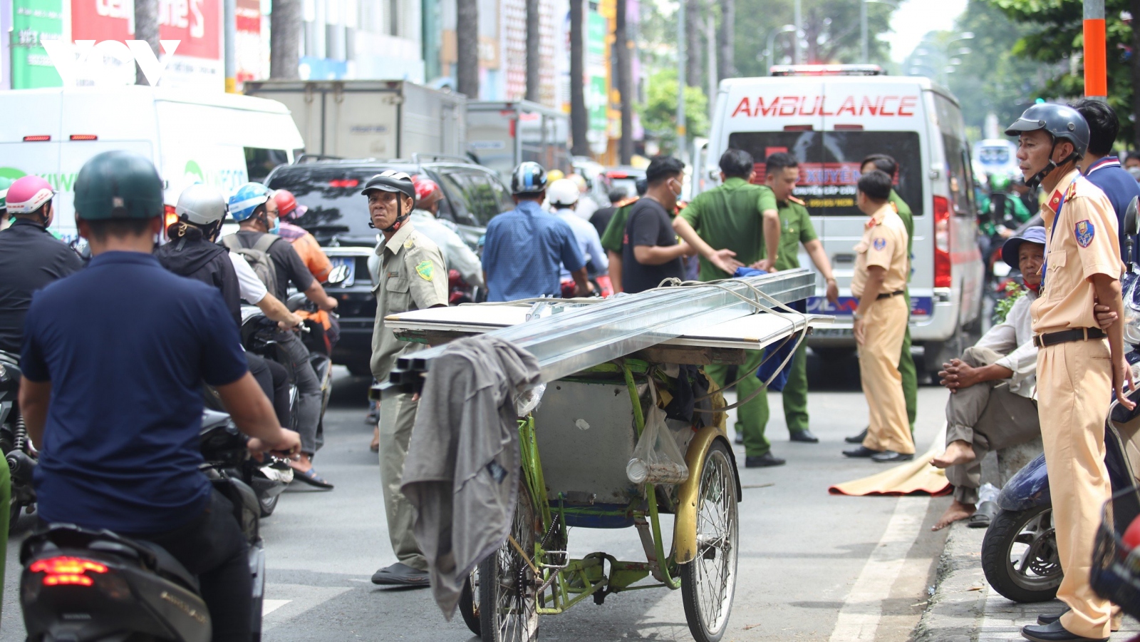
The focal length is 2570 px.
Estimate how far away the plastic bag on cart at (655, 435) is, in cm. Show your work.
Edge pixels: (647, 377), (687, 478)
Physical size: about 37.3 cm
Size in the image = sqrt((687 - 647)^2 + (478 - 377)^2) = 109 px
Distance from the camera = focal length * physical size / size in the image = 2570 * 37.3 / 109 = 879.5 cm
